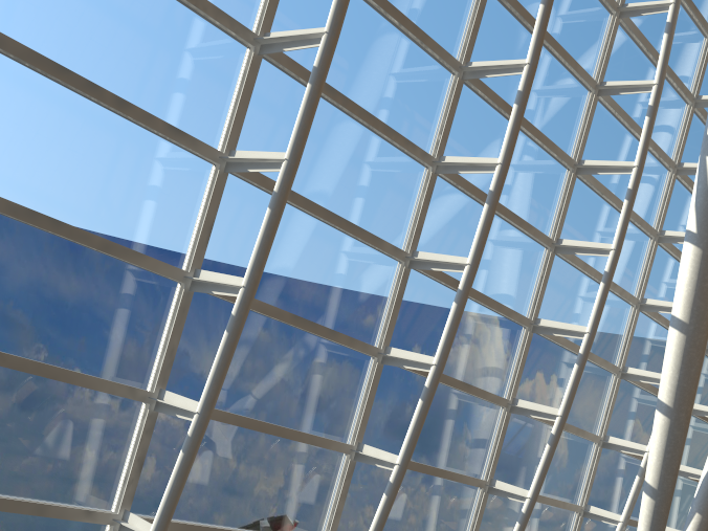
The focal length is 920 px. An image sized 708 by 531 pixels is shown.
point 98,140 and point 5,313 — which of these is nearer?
point 5,313

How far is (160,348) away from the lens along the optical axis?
831cm

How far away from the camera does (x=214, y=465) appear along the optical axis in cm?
881

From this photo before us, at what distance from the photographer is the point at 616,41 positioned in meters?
13.2

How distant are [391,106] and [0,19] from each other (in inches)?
165

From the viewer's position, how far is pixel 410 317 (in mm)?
10651

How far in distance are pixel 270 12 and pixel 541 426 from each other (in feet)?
22.7

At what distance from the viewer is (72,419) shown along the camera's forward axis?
775 centimetres

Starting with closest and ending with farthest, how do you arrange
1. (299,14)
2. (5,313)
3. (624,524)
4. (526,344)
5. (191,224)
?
(5,313) → (191,224) → (299,14) → (526,344) → (624,524)

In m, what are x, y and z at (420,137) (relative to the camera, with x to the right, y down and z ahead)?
(0.74, -1.39, 10.54)

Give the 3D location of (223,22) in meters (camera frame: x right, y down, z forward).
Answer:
(-1.12, -2.08, 8.50)

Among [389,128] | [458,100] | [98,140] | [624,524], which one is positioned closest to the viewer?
[98,140]

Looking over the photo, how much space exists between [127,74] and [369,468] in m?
4.95

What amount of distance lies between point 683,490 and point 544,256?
6.82 m

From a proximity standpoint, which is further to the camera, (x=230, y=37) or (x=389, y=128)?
(x=389, y=128)

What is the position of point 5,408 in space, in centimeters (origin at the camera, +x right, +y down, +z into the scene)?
(-275, 114, 734)

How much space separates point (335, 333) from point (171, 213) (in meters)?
2.29

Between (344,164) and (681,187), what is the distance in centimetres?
759

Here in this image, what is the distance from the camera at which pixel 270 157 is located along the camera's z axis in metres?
8.07

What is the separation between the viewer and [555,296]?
41.9ft

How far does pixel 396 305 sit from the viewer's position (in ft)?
34.0

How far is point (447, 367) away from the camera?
11.2 metres

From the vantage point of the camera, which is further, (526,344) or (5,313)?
(526,344)
